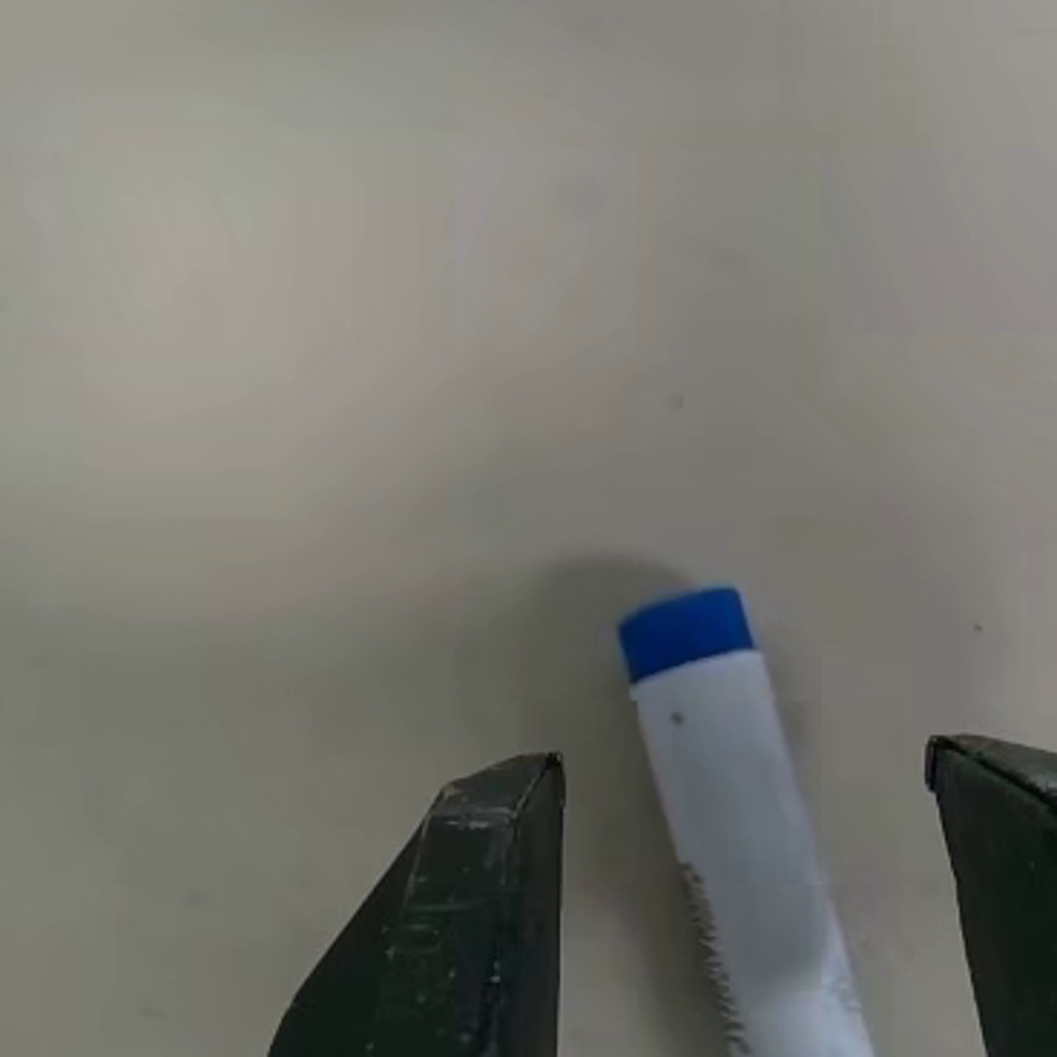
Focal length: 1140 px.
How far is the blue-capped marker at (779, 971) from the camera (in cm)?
12.1
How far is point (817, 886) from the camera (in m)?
0.118
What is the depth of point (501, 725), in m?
0.129
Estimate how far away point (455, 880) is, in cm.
7.6
